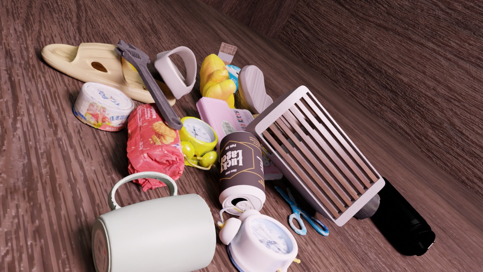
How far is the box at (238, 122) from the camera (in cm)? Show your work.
Edge pixels: (197, 102), (281, 177)
Real size across the line of sight ~ 23.3 cm
Size in pixels = sqrt((281 - 197)**2 + (177 - 102)**2) = 113 px
Focal length ~ 350 px
Depth = focal length * real size / size in pixels = 350 * 23.3 / 113 = 72.2 cm
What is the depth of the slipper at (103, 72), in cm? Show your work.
Edge pixels: (41, 50), (176, 99)
Real size across the line of sight ~ 28.2 cm
Size in pixels = sqrt((176 - 41)**2 + (99 - 50)**2) = 144 px
Depth = focal length * real size / size in pixels = 350 * 28.2 / 144 = 68.5 cm
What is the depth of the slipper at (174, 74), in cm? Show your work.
Edge pixels: (164, 51), (190, 92)
Real size across the line of sight ~ 10.8 cm
Size in pixels = sqrt((190 - 164)**2 + (92 - 51)**2) = 49 px
Depth = focal length * real size / size in pixels = 350 * 10.8 / 49 = 77.1 cm
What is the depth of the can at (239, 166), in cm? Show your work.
Edge pixels: (242, 131), (242, 210)
Real size across the line of sight ~ 12.8 cm
Size in pixels = 210 - 131 = 79 px
Depth = focal length * real size / size in pixels = 350 * 12.8 / 79 = 56.7 cm
